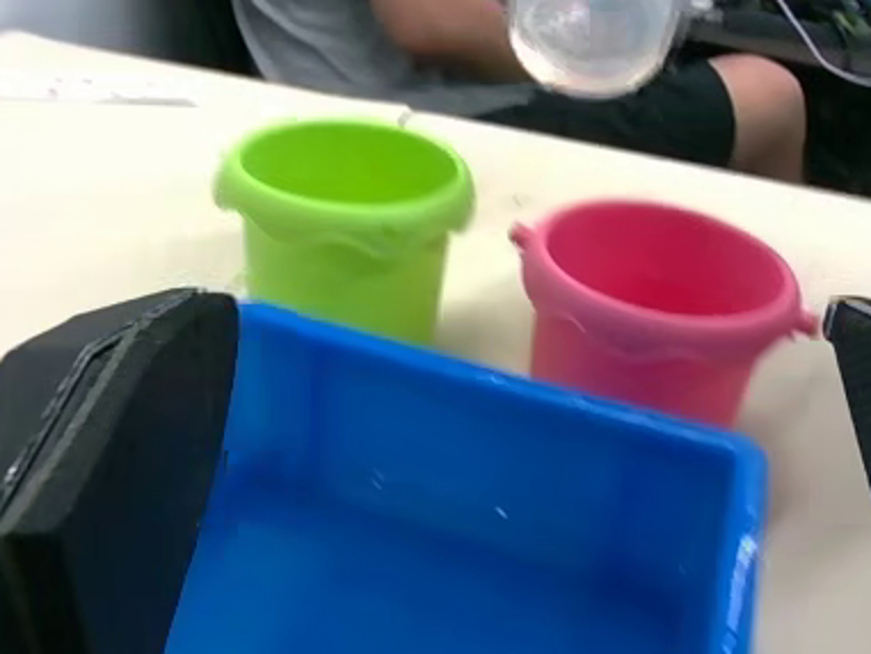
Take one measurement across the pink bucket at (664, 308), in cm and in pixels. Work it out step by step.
True size: about 10.3 cm
Endpoints: (523, 271), (780, 338)
Size in pixels = sqrt((780 - 523)^2 + (338 - 271)^2) = 266 px
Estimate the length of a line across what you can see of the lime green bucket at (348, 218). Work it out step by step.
True size: about 10.2 cm
Endpoints: (219, 179), (444, 248)
Size in pixels = sqrt((444 - 219)^2 + (248 - 179)^2) = 235 px
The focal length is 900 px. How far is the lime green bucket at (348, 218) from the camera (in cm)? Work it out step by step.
Depth = focal length * true size / size in pixels = 900 * 10.2 / 235 = 39.1 cm
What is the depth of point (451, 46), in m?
0.940
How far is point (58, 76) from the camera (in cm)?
74.5
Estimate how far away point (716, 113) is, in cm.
93.6
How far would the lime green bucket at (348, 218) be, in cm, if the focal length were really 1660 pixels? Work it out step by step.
Depth = focal length * true size / size in pixels = 1660 * 10.2 / 235 = 72.1 cm
